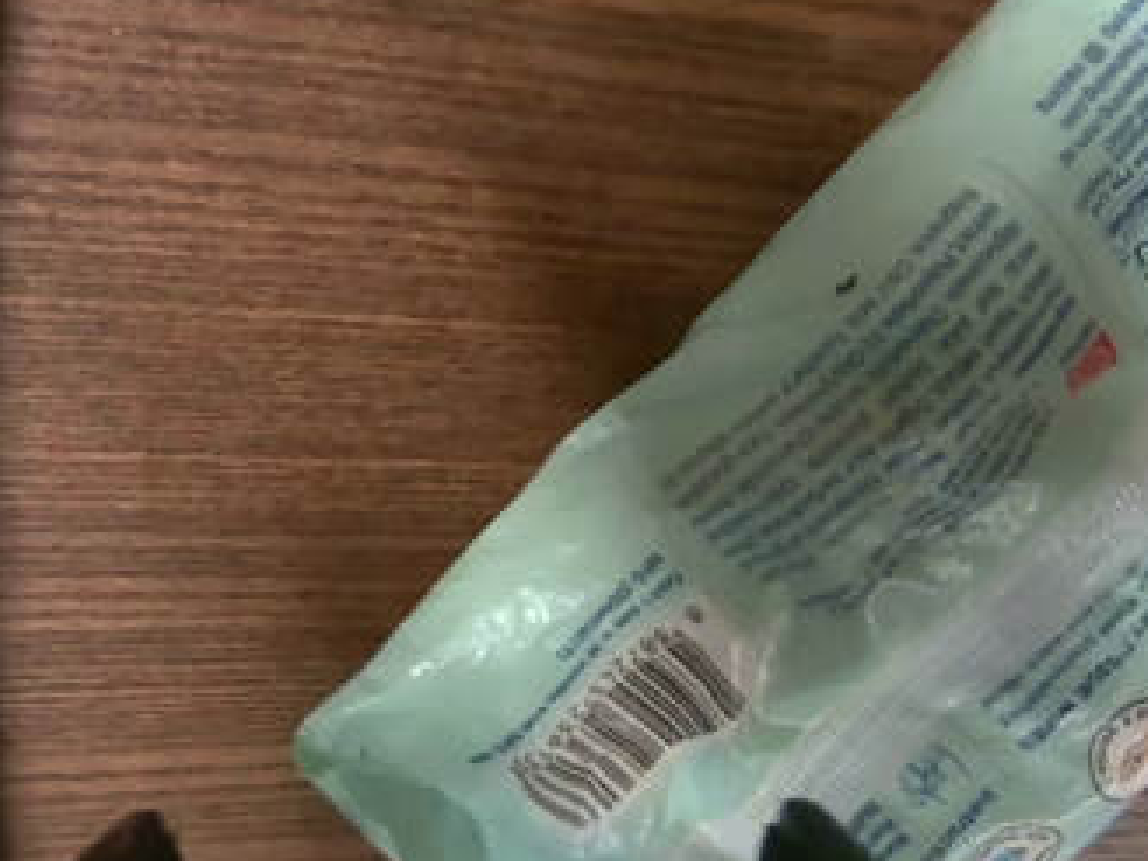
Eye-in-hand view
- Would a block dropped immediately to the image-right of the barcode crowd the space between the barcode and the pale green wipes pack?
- yes
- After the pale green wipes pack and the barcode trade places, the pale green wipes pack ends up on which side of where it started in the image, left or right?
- left
